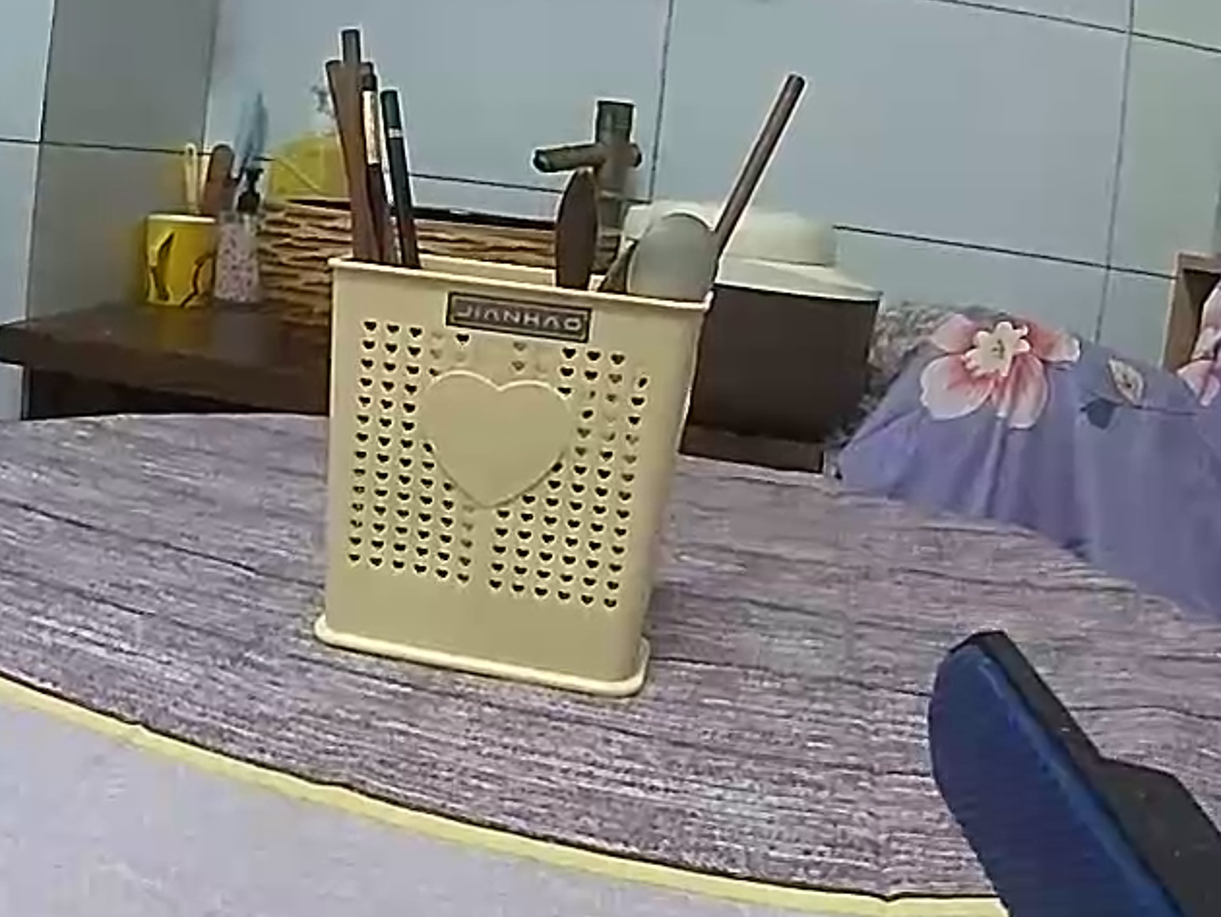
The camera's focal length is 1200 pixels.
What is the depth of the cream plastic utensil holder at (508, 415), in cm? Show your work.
True size: about 12.9 cm
Edge pixels: (328, 443), (666, 499)
Apparent size = sqrt((666 - 328)^2 + (499 - 443)^2) = 343 px
Depth = focal length * true size / apparent size = 1200 * 12.9 / 343 = 45.1 cm
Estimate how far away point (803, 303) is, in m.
0.934
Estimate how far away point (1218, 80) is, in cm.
126.6
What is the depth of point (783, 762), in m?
0.385
